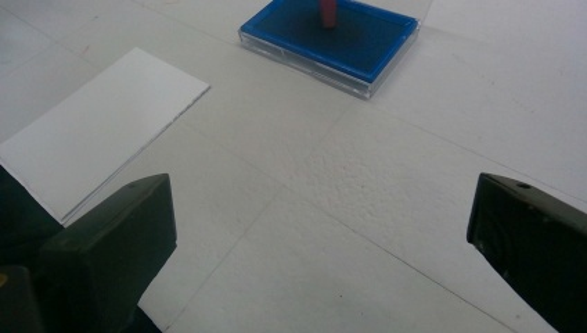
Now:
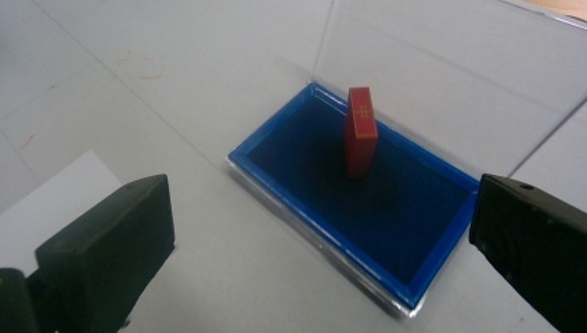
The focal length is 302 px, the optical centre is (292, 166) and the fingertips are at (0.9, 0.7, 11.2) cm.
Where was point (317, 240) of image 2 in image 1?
[308, 65]
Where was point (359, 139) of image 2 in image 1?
out of view
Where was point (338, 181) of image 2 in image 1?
[317, 31]
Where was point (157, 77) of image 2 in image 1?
[175, 2]
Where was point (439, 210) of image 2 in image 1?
[384, 35]
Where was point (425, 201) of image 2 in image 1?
[375, 33]
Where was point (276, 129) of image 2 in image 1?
[271, 10]
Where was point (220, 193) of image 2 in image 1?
[237, 58]
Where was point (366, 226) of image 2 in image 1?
[338, 49]
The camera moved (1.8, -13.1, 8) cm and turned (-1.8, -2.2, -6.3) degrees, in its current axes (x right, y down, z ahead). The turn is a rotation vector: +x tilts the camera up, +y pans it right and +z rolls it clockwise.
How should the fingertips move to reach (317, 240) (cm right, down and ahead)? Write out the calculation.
Match in image 1: (308, 65)
Lens distortion: small
Corrected for the turn = (308, 65) rotated by (1.8, 2.2, 6.3) degrees = (332, 57)
Disparity in y = 57 - 240 = -183 px
Pixels from centre = 57 - 166 = -109 px
Depth = (focal length · move down - pixels from centre · move ahead) / disparity = (302 · (-13.1) - (-109) · 8) / (-183) = (-3956.2 - (-872)) / (-183) = -3084.2 / (-183) = 16.9 cm
Right of the camera = (x - centre x) · depth / focal length = (317 - 292) · 16.9 / 302 = 1.4 cm
Down from the camera = (y - centre y) · depth / focal length = (240 - 166) · 16.9 / 302 = 4.1 cm
From the fingertips = (right, down, depth) - fingertips = (1.4, 4.1, 16.9) - (0.9, 0.7, 11.2) = (0.5, 3.4, 5.7) cm
Would closing now pinch that exact spot? no
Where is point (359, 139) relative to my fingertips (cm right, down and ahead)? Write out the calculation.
Match in image 1: out of view, so can't triangulate
Depth by eye ≈ 14.1 cm
Right of the camera = (x - centre x) · depth / focal length = (359 - 292) · 14.1 / 302 = 3.1 cm
Down from the camera = (y - centre y) · depth / focal length = (139 - 166) · 14.1 / 302 = -1.3 cm
From the fingertips = (right, down, depth) - fingertips = (3.1, -1.3, 14.1) - (0.9, 0.7, 11.2) = (2.2, -2.0, 2.9) cm
Would closing now pinch that exact spot? no
